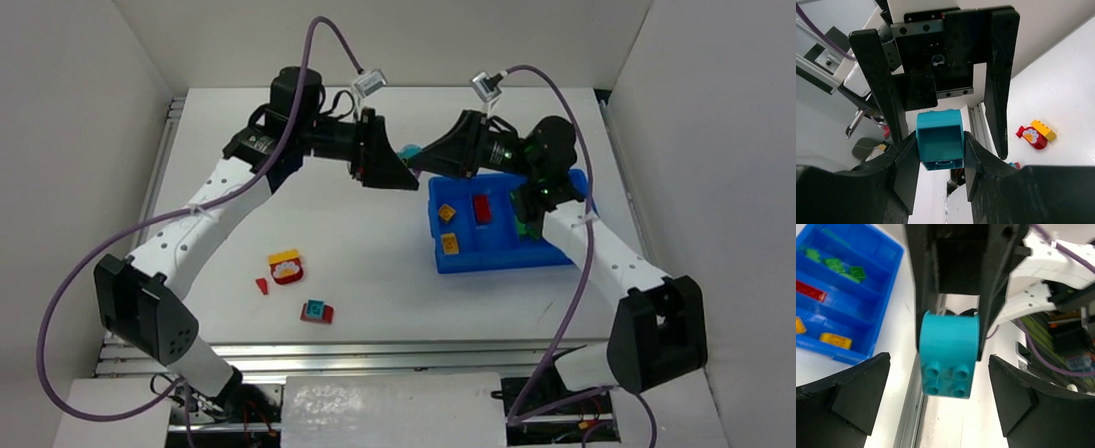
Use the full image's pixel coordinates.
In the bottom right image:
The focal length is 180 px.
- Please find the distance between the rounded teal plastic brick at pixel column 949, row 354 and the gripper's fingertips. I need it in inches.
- It's 1.9 inches.
